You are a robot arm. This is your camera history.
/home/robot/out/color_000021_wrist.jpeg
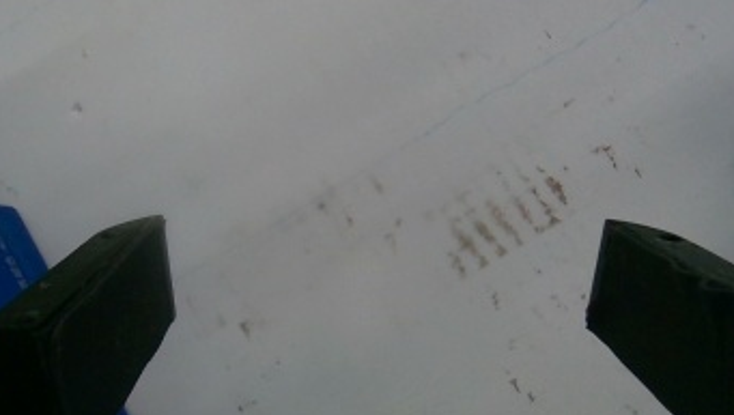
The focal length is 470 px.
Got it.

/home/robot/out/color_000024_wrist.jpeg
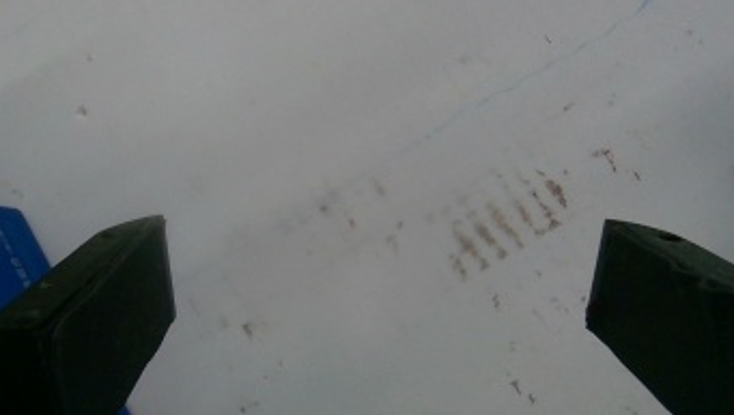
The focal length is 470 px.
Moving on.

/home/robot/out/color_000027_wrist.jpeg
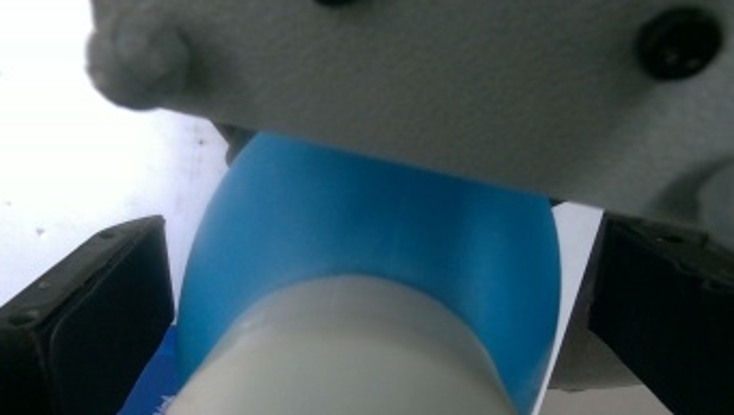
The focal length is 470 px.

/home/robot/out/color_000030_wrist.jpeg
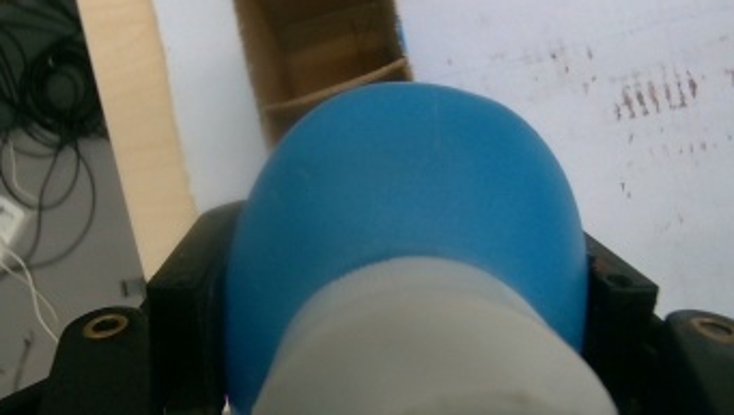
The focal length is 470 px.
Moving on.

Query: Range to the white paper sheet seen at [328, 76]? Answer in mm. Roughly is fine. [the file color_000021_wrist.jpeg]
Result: 257
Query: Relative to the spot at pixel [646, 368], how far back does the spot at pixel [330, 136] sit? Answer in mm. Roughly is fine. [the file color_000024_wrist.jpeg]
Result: 177
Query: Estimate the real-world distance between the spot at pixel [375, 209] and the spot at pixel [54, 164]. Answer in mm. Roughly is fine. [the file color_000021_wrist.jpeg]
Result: 182
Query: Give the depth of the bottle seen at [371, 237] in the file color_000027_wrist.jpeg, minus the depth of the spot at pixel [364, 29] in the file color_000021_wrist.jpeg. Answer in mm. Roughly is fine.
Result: -189
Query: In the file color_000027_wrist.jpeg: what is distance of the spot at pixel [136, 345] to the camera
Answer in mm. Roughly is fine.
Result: 84
